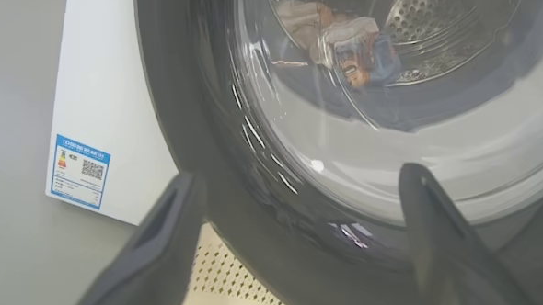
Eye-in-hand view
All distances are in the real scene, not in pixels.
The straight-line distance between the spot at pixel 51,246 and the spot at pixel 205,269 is 0.195m.
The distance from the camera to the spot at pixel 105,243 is 0.631m.
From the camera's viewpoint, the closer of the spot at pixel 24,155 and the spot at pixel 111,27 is the spot at pixel 111,27.
